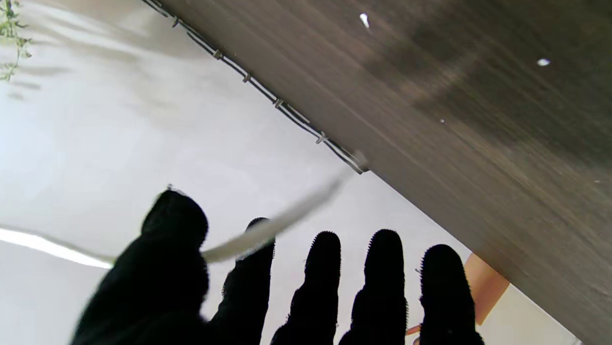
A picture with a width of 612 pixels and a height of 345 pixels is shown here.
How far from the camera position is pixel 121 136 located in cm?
29.6

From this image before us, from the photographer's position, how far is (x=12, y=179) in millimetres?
270

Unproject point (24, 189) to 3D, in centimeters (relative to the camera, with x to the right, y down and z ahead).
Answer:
(-29.8, 1.7, 27.0)

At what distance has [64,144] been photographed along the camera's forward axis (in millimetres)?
284

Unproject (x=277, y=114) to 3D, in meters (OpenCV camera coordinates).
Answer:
(-0.035, -0.070, 0.335)

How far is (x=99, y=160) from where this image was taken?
0.29 meters

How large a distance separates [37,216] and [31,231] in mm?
16

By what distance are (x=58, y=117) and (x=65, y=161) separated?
5.0 cm

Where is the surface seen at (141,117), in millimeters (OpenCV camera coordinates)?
(-186, -62, 303)

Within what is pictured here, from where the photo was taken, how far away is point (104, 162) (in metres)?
0.29

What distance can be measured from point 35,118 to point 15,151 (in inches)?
1.59

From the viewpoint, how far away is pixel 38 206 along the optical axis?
0.886 ft

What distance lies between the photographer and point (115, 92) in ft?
1.00

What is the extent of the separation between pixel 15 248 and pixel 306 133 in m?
0.34

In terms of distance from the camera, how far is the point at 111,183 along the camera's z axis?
28.5 cm

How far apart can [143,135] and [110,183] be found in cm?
6.3

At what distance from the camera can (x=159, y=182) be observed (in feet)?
0.97

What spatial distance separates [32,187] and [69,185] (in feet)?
0.12
